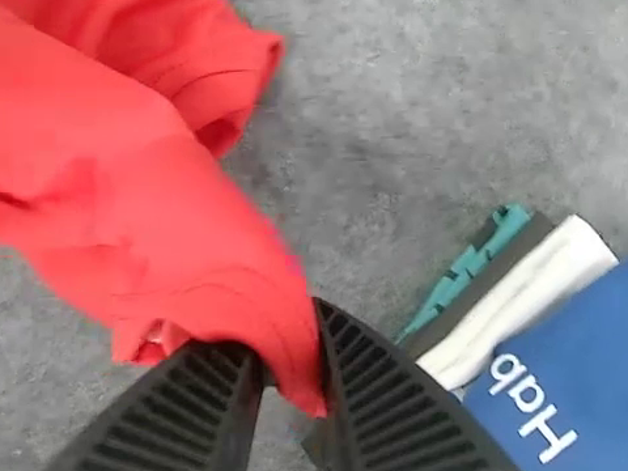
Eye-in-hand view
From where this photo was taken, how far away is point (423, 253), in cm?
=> about 30.9 cm
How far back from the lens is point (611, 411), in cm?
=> about 25.4 cm
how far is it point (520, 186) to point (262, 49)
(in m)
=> about 0.168 m
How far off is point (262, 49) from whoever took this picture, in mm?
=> about 231 mm
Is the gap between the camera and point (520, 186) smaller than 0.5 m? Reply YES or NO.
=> YES
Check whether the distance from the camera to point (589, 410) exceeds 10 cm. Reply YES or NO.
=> YES
